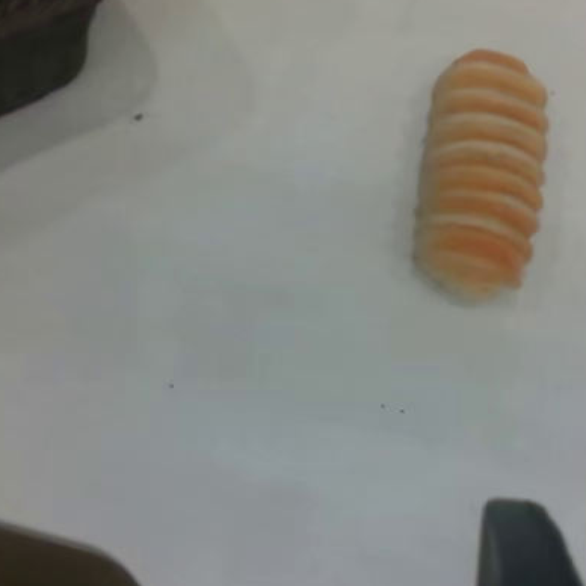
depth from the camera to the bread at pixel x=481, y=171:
46 centimeters.
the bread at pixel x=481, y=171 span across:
6 centimeters.
